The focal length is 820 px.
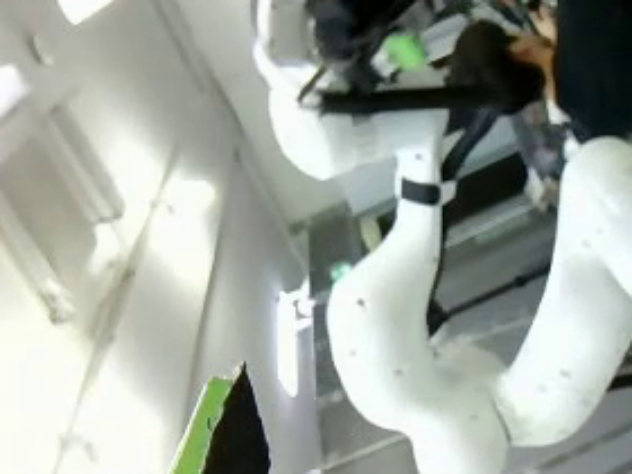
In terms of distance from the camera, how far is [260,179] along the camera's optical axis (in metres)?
6.320

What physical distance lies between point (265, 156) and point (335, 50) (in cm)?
570.6

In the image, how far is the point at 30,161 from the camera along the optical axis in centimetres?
308.1

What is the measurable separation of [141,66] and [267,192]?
68.24 inches

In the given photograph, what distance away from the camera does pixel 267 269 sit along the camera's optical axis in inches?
215.71

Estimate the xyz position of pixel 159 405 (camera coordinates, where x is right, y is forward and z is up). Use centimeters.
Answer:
(-63.9, 324.4, -67.3)

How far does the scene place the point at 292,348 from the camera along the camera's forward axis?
5.040 m

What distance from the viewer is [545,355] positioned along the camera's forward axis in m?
0.846

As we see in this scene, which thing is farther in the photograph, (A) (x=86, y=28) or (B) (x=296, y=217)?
(B) (x=296, y=217)

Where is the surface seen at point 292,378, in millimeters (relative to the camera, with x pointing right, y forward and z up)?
(-150, 4759, -817)

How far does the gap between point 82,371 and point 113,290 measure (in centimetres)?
51.8

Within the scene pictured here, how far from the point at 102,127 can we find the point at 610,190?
11.385 feet

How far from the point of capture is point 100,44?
4.389m

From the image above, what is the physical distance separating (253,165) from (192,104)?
91.9 centimetres

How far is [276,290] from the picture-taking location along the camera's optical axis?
17.806 ft

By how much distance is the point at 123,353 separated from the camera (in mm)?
3136

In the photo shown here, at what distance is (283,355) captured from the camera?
4.900m

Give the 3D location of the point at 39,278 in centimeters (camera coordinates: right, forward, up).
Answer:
(-97.9, 281.3, -15.7)

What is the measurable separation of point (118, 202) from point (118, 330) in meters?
0.708
